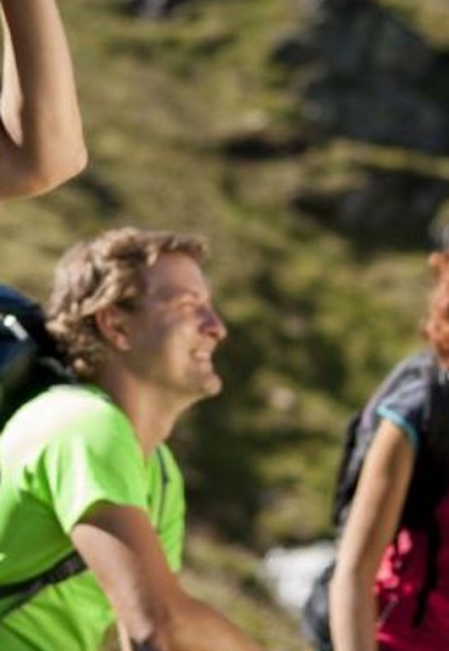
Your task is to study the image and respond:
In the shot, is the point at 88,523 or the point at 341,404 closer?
the point at 88,523

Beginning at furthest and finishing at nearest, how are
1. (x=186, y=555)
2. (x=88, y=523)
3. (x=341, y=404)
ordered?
(x=341, y=404)
(x=186, y=555)
(x=88, y=523)

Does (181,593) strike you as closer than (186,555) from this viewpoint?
Yes

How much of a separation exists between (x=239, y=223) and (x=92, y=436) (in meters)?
40.5

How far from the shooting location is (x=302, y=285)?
42343 millimetres

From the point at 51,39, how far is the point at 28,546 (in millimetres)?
1294

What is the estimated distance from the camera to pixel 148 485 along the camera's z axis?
15.5 feet

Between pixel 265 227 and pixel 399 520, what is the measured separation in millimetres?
40271

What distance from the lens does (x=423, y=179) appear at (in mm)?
49116

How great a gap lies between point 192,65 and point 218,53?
1183 millimetres

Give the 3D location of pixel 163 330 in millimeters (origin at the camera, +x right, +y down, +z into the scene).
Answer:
(-168, 14, 4701)

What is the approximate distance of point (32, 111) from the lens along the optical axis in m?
4.01

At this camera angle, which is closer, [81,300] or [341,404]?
[81,300]

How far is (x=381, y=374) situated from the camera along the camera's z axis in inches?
1554

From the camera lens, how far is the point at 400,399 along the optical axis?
5111 millimetres

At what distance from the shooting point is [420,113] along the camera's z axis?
52319mm

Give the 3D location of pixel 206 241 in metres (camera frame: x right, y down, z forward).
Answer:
(-0.06, -0.25, 5.09)

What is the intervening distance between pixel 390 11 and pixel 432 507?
5100cm

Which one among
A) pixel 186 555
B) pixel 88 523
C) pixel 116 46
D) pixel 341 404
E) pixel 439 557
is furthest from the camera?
pixel 116 46

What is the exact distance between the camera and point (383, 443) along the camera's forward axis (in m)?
5.03

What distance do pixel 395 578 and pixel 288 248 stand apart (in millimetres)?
39461

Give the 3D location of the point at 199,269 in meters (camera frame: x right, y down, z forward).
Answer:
(-0.07, -0.16, 4.91)

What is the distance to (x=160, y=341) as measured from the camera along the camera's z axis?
4.69 metres
